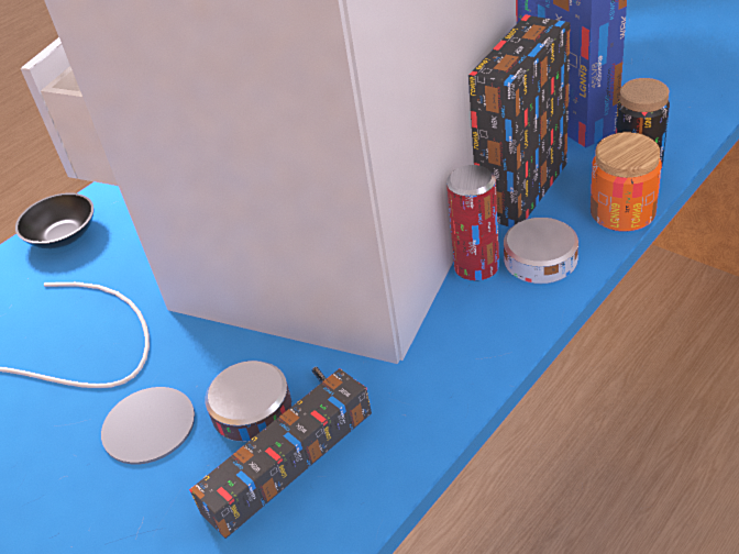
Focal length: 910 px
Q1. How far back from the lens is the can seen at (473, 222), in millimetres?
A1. 989

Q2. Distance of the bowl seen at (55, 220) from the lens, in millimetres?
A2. 1237

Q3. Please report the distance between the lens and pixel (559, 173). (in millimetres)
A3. 1176

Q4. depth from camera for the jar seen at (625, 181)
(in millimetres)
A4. 1029

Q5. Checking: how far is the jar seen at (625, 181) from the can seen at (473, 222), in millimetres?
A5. 189

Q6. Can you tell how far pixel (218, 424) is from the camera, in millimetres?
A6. 918

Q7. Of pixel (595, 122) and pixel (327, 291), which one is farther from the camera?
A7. pixel (595, 122)

